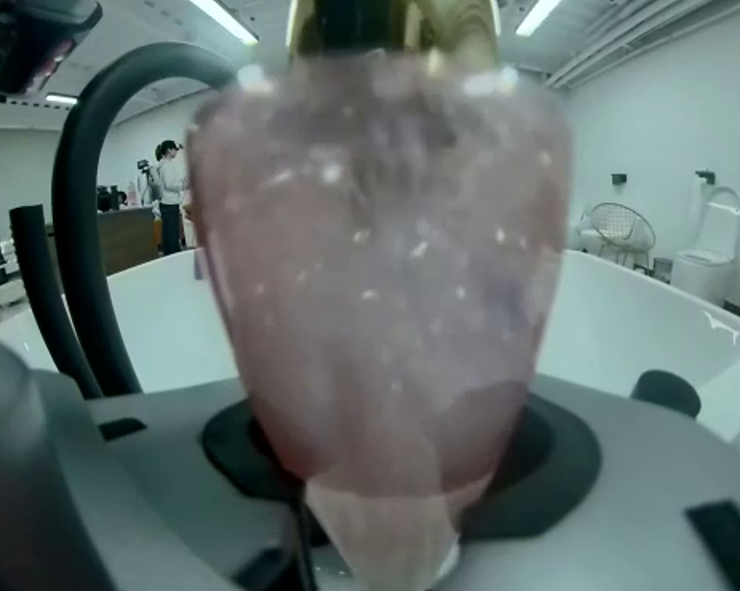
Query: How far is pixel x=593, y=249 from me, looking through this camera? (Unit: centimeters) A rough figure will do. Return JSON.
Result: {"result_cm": 174}
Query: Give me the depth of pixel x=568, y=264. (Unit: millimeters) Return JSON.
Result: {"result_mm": 674}
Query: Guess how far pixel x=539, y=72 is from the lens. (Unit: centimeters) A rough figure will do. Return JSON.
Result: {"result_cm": 208}
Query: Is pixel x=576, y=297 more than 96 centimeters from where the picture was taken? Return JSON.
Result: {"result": false}
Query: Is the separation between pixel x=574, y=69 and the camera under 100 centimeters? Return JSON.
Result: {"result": false}
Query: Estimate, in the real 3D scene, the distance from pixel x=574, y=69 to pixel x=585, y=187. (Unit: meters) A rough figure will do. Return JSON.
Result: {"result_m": 1.60}
